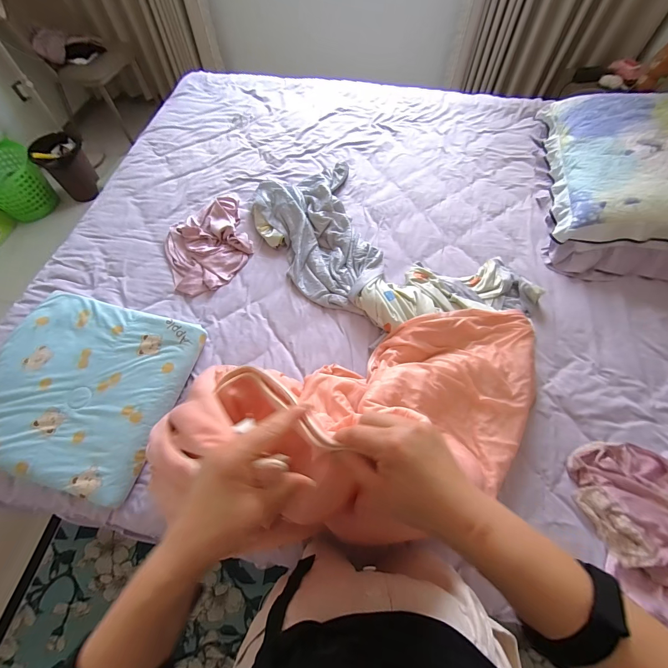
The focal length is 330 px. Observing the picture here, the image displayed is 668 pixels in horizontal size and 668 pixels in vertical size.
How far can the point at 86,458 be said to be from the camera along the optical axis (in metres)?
0.749

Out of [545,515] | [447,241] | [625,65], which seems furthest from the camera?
[625,65]

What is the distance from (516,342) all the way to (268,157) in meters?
1.202

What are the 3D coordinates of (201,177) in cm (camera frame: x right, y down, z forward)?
(-53.4, -63.2, 133.6)

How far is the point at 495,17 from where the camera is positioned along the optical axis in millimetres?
1769

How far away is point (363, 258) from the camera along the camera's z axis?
3.542 ft

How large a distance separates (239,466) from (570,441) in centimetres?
89.3

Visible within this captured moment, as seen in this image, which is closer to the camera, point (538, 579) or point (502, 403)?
point (538, 579)

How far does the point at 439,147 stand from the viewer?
139.1 cm

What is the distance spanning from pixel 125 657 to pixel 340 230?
42.33 inches

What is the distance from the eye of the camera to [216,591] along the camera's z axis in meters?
1.109

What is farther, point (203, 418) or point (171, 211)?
point (171, 211)

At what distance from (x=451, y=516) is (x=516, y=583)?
60 millimetres

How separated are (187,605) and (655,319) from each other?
132.3 cm

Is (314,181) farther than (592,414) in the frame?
Yes

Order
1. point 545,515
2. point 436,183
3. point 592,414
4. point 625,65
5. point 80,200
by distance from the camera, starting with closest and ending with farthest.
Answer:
point 545,515
point 592,414
point 436,183
point 625,65
point 80,200

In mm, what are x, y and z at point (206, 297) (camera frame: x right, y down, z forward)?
(-403, -116, 1044)

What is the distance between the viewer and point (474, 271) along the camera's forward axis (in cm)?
109.2

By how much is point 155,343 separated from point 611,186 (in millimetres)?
1427

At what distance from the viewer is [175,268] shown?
1.094m

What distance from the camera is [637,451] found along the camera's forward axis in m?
0.827

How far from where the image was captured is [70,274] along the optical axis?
3.567 ft

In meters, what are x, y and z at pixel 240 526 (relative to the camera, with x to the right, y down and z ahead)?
(-0.075, 0.155, 0.266)
